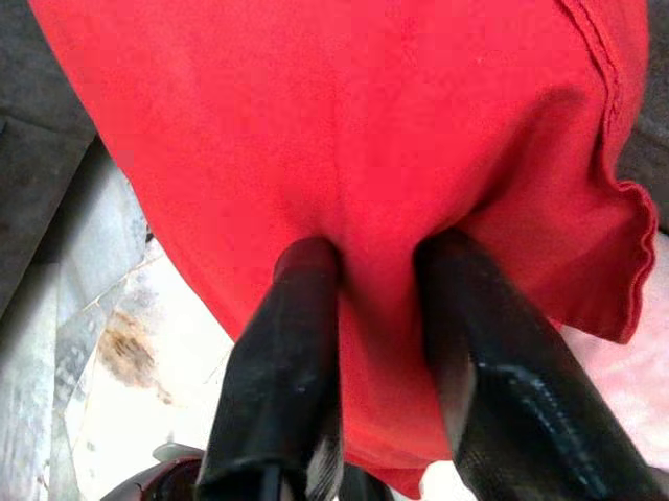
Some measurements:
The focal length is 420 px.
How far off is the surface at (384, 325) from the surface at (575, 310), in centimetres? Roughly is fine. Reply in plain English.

roughly 5 centimetres

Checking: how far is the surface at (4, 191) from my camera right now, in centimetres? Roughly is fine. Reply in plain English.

Roughly 72 centimetres from the viewpoint.

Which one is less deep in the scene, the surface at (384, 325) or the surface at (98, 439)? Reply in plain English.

Going with the surface at (384, 325).

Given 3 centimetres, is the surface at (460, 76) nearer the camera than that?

No

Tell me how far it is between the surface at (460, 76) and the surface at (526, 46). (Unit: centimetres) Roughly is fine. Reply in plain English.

Best guess: 1 centimetre.

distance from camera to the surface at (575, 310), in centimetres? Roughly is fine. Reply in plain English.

That's 10 centimetres.

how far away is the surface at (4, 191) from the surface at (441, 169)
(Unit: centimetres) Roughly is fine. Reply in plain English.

~87 centimetres

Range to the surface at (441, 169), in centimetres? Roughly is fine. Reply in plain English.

7 centimetres or so.

